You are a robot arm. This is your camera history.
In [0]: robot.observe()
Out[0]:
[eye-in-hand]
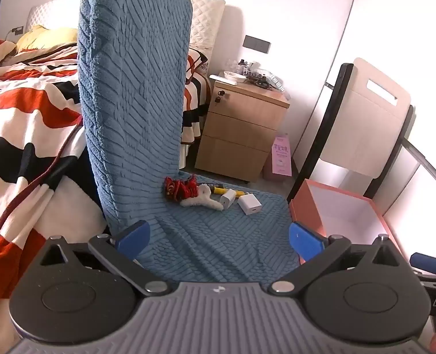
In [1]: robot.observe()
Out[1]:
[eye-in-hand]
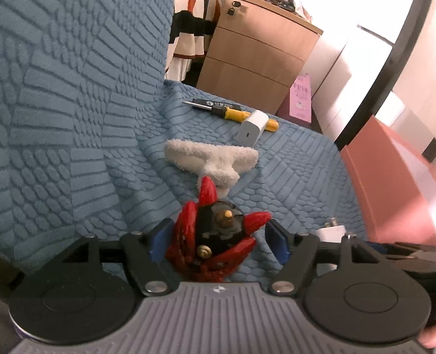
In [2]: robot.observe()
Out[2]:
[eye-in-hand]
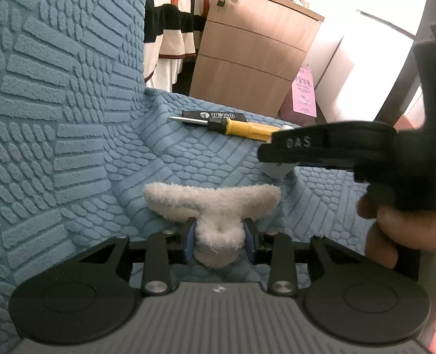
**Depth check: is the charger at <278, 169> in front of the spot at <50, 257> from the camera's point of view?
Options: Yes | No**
No

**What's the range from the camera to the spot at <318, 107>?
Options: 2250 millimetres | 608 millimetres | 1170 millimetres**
1170 millimetres

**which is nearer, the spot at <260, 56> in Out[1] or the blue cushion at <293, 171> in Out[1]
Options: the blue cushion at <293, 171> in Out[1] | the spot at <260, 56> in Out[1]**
the blue cushion at <293, 171> in Out[1]

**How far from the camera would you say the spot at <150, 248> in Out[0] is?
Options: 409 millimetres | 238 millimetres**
409 millimetres

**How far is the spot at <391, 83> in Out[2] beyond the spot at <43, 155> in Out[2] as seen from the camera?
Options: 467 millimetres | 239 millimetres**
467 millimetres

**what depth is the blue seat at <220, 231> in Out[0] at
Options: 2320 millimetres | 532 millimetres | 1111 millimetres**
532 millimetres

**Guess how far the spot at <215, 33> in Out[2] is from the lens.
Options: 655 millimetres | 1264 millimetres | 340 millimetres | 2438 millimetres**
655 millimetres

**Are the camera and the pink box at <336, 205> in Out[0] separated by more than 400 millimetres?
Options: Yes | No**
Yes

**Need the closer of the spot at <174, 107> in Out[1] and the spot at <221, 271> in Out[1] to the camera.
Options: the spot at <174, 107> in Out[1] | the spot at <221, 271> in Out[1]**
the spot at <221, 271> in Out[1]

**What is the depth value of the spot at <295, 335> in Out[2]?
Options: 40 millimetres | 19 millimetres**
40 millimetres

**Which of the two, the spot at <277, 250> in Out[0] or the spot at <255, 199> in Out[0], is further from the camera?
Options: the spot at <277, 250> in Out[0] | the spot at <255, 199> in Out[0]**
the spot at <255, 199> in Out[0]

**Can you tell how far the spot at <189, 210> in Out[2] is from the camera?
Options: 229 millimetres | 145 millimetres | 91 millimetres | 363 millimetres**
145 millimetres

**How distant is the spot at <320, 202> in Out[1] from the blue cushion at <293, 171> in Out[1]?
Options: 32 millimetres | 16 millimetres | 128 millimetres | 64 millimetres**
64 millimetres

